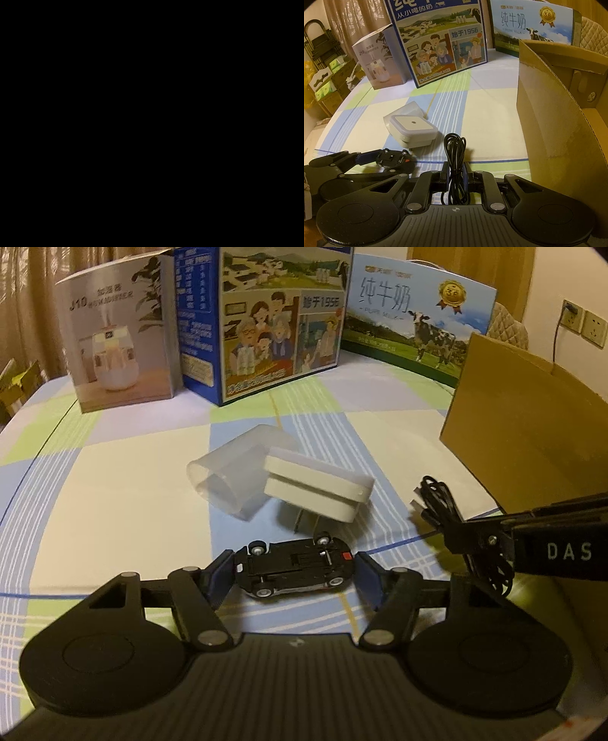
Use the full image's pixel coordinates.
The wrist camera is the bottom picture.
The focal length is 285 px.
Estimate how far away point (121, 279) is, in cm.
18.8
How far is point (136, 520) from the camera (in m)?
0.178
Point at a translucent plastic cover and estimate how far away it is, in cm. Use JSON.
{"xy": [228, 479], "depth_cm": 17.4}
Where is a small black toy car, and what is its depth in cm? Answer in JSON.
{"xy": [292, 566], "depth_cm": 13.8}
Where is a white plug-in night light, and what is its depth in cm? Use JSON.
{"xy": [317, 490], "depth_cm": 14.8}
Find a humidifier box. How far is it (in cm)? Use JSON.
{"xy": [118, 334], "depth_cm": 23.0}
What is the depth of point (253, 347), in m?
0.280
